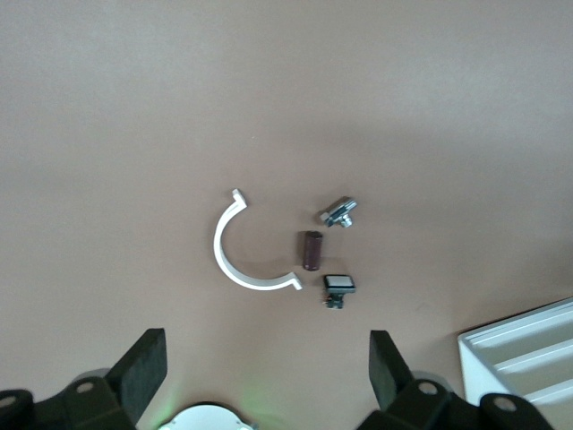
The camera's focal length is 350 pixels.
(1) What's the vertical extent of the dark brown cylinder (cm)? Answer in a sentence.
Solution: In this pose, the height of the dark brown cylinder is 2.6 cm.
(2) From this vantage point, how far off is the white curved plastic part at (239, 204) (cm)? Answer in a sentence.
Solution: Seen from the camera, the white curved plastic part at (239, 204) lies at a depth of 52.7 cm.
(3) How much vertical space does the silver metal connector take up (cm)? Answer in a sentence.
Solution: In this pose, the height of the silver metal connector is 1.8 cm.
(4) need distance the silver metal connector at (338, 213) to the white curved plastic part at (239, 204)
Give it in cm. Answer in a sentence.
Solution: Taking depth into account, the silver metal connector at (338, 213) and the white curved plastic part at (239, 204) are 15.6 cm apart.
